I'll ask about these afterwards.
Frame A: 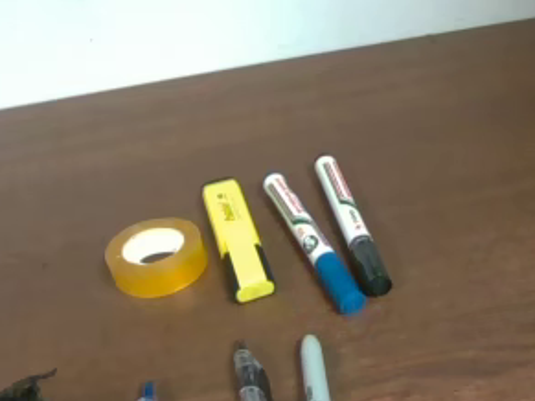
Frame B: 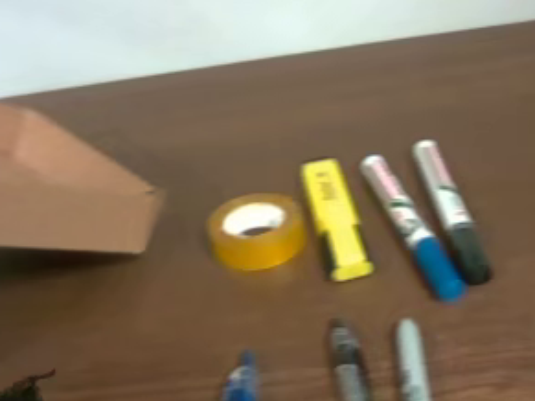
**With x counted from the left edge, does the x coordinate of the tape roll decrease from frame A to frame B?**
no

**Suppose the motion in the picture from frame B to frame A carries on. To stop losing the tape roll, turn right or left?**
left

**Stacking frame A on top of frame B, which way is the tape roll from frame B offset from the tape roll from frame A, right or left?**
right

